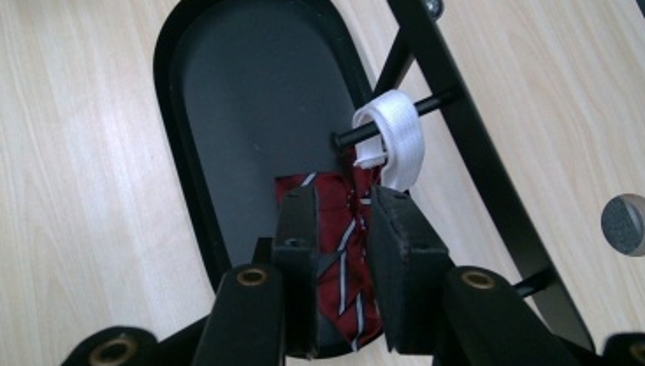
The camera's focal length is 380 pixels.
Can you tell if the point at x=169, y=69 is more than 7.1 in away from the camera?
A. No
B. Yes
B
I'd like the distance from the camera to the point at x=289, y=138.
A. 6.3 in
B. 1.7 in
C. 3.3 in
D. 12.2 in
D
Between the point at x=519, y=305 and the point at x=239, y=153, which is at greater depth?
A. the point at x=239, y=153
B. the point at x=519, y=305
A
